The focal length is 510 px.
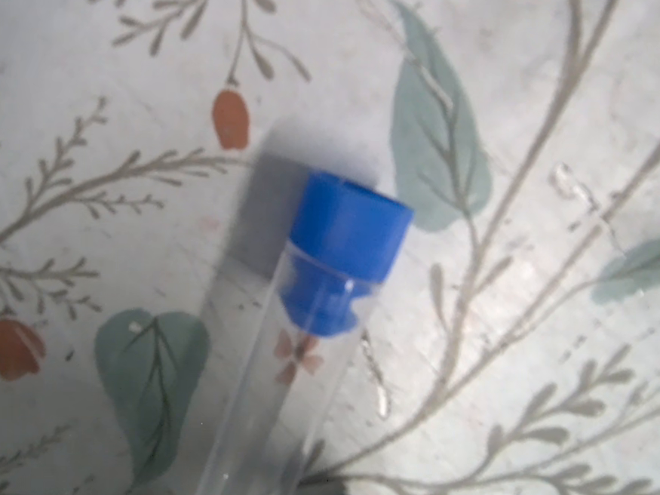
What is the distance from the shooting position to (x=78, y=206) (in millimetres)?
75

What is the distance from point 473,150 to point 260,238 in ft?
0.116

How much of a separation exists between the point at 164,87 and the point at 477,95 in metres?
0.047

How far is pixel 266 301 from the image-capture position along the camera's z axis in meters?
0.084

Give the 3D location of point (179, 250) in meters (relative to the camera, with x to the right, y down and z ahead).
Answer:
(-0.025, 0.001, 0.080)

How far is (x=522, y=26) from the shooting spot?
8.0cm

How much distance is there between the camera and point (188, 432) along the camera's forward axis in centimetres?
8.9

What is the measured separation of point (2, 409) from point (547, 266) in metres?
0.096

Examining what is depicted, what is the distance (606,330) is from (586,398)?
0.48 inches

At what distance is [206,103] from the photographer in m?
0.075

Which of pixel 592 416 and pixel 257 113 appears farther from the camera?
pixel 592 416

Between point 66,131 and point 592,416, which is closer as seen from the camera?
point 66,131

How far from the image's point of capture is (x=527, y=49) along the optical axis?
8.1 cm

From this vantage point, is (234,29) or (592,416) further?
(592,416)

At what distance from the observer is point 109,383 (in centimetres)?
8.4

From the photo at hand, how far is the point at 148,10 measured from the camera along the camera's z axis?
7.0cm

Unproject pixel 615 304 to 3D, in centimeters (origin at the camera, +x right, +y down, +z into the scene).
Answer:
(4.6, 0.9, 9.5)
